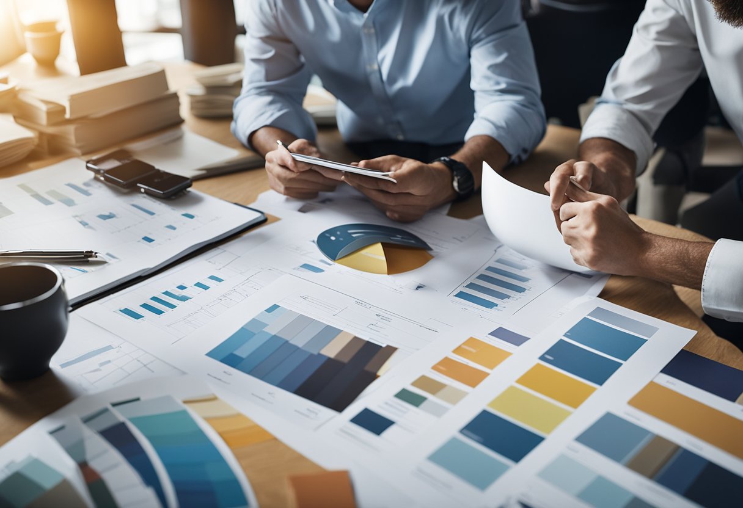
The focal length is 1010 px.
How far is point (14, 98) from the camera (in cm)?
183.7
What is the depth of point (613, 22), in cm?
231.7
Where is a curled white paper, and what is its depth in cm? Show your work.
Position in the image: (523, 220)
Edge pixels: (482, 164), (583, 273)
Apparent size = sqrt((583 - 482)**2 + (273 - 164)**2) = 149 px
Actual size ~ 20.6 cm
Depth = focal length * actual size / apparent size = 1010 * 20.6 / 149 = 139.6 cm
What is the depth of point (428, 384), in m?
1.203
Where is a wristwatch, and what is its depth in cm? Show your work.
Position in the image: (459, 177)
Edge pixels: (446, 157), (470, 195)
Apparent size = sqrt((470 - 446)**2 + (195 - 157)**2) = 45 px
Actual size ~ 7.3 cm
Depth = focal length * actual size / apparent size = 1010 * 7.3 / 45 = 163.8 cm
